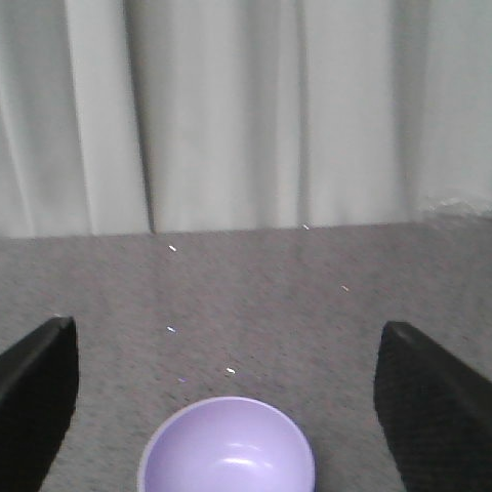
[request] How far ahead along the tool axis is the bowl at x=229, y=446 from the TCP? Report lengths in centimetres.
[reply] 25.2 cm.
